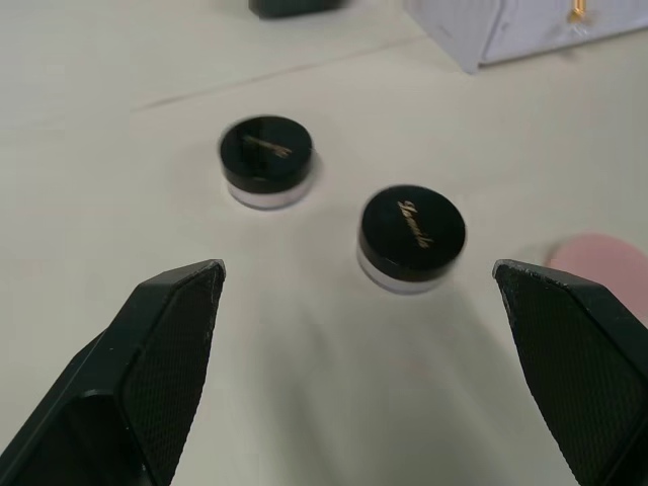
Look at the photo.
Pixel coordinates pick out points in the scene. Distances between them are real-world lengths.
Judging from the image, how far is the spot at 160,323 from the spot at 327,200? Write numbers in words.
seven inches
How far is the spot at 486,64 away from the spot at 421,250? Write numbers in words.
eight inches
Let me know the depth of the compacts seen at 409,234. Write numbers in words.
eight inches
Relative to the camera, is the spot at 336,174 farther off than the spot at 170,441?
yes
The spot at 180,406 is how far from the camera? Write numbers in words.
three inches
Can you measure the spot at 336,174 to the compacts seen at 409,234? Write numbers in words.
three inches
